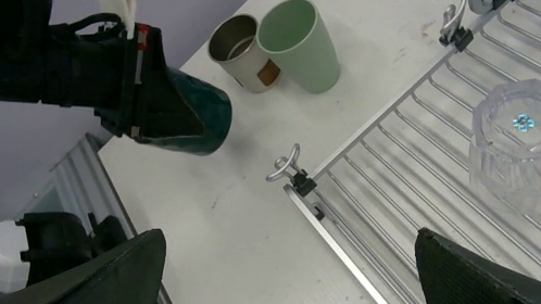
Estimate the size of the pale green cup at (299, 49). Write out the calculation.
Physical size ≈ 11.8 cm
Opposite edges: (277, 5), (321, 92)
Apparent size = √((321 - 277)² + (92 - 5)²) = 97 px
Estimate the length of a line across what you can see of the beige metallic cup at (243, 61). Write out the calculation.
Physical size ≈ 10.3 cm
Opposite edges: (225, 21), (258, 92)
Apparent size = √((258 - 225)² + (92 - 21)²) = 78 px
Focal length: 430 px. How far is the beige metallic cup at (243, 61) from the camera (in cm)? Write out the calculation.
Depth = focal length · physical size / apparent size = 430 · 10.3 / 78 = 56.8 cm
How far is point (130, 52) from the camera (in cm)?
34.4
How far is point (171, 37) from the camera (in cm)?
71.7
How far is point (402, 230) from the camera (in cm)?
43.9
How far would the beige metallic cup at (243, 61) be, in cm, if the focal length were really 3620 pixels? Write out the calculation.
Depth = focal length · physical size / apparent size = 3620 · 10.3 / 78 = 478.0 cm
